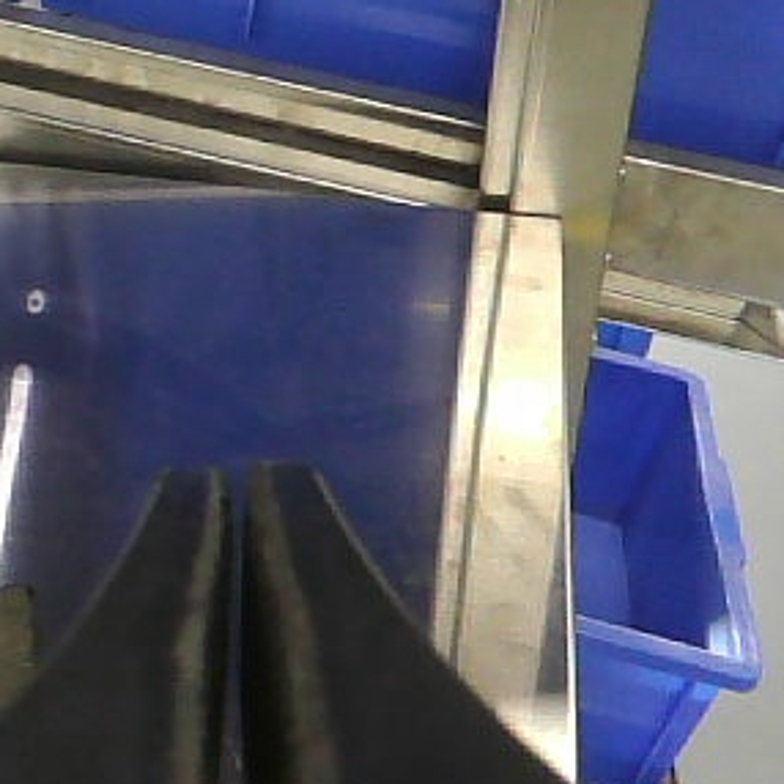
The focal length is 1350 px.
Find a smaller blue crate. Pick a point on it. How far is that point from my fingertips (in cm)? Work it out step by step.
Where the fingertips would meet: at (236, 566), depth ≈ 12.0 cm
Smaller blue crate: at (659, 560), depth ≈ 123.6 cm
Forward = object depth − fingertip depth = 123.6 − 12.0 = 111.6 cm
Right of the fingertips ≈ 38.4 cm
Down from the fingertips ≈ 27.2 cm
Straight-line distance = √(forward² + right² + down²) = √(111.6² + 38.4² + 27.2²) = 121.1 cm
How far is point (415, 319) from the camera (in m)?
0.58
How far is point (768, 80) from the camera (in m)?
0.69
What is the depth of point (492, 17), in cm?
70.9
